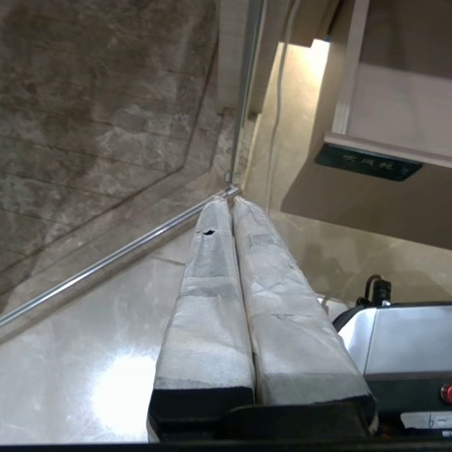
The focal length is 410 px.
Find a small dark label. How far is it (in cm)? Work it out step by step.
Location: (362, 162)
Opposite edges: (319, 153), (414, 173)
Apparent size = √((414 − 319)² + (173 − 153)²) = 97 px
Physical size ≈ 9.7 cm
Distance = focal length × physical size / apparent size = 410 × 9.7 / 97 = 41.0 cm
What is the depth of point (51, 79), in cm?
85.2
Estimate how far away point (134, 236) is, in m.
0.755
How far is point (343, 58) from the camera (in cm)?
49.7
